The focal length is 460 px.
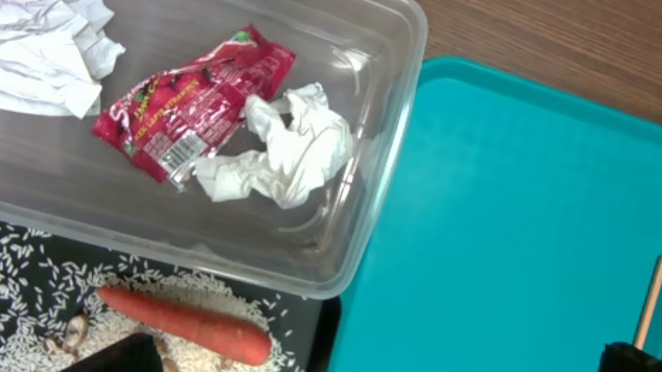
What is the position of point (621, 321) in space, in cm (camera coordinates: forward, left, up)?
(39.1, -26.7, -12.5)

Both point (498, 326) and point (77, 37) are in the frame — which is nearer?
point (77, 37)

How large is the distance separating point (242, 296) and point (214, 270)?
0.350 ft

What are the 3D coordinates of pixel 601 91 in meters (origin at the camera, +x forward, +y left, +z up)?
(0.383, -0.239, 0.084)

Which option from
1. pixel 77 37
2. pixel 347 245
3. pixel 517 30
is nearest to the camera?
pixel 347 245

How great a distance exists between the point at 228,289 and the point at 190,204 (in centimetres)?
7.1

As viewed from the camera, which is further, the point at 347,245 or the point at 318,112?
the point at 318,112

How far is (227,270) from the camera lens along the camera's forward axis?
10.49 inches

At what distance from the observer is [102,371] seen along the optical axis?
0.08 m

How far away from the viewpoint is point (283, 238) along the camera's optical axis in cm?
36.6

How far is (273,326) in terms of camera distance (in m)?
0.37

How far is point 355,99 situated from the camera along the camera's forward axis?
14.31 inches

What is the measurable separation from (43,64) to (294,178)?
0.17 meters

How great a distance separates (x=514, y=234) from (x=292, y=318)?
20.0cm

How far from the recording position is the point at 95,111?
329 millimetres

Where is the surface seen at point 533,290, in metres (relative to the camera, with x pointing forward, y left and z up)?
(0.385, -0.178, -0.092)

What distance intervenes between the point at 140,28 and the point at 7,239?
0.587 feet

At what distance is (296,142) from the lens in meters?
0.32

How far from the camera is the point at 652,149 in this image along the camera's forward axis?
1.265ft

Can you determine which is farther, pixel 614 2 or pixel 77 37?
pixel 614 2

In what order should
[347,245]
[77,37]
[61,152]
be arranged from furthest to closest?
[61,152]
[77,37]
[347,245]

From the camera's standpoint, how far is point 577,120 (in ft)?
1.25

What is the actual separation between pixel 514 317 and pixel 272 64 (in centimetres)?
28.8
